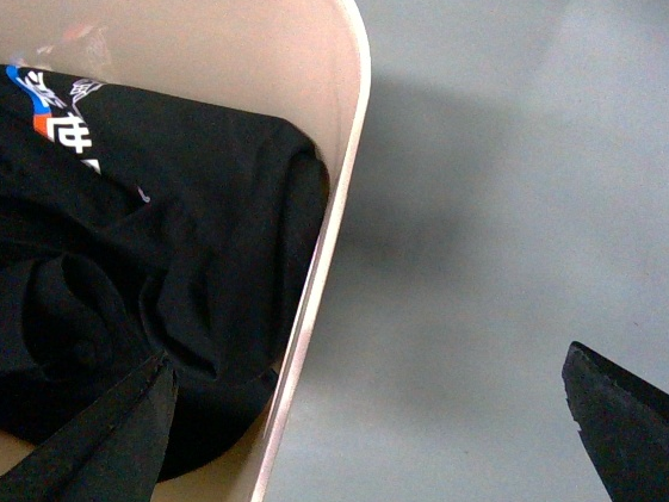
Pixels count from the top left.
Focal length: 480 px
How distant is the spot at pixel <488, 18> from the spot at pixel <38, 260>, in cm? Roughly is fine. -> Approximately 38 cm
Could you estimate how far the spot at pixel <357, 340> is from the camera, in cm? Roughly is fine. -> Approximately 38 cm
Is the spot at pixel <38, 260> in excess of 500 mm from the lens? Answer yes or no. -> No
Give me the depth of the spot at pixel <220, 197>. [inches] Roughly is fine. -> Approximately 12 in
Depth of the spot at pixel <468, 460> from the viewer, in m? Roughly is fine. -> Approximately 0.37 m
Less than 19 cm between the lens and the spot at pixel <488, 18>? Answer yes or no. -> No
